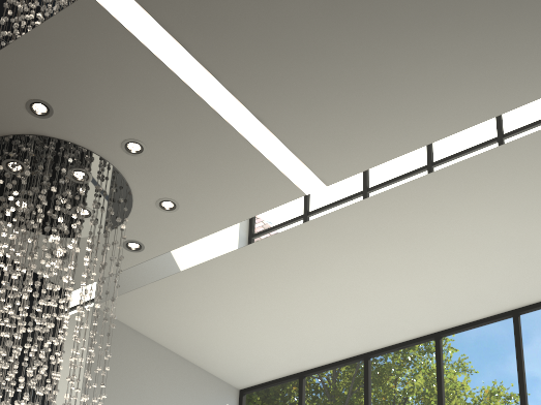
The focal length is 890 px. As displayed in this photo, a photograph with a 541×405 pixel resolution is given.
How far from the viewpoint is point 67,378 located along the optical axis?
6.25 meters

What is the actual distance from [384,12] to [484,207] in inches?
85.5

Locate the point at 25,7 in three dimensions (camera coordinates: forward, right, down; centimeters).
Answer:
(612, -151, -116)

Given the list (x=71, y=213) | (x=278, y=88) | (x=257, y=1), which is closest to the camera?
(x=257, y=1)

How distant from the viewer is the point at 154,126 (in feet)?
22.7

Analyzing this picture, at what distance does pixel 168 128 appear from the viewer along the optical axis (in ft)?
22.7

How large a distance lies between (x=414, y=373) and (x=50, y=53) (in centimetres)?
478

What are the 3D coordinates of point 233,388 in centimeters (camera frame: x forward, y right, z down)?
(1036, -45, 217)

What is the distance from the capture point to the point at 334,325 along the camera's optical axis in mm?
9133

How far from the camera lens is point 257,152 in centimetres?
707

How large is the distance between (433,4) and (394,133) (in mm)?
1176

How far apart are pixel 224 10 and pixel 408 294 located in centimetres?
363

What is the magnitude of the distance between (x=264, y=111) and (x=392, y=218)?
160cm

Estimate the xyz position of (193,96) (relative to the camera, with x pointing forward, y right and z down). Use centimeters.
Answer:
(664, -53, -71)

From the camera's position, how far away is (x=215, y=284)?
860 centimetres

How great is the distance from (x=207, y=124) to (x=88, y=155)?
1004 millimetres

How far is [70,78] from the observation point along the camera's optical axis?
259 inches

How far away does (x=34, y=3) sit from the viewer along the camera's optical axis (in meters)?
6.09

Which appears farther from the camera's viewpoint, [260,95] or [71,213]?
[71,213]

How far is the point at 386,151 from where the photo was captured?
698 centimetres

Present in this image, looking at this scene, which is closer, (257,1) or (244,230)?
(257,1)

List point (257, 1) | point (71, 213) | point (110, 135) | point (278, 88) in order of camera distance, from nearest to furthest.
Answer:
point (257, 1) < point (278, 88) < point (110, 135) < point (71, 213)

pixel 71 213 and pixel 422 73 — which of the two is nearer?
pixel 422 73
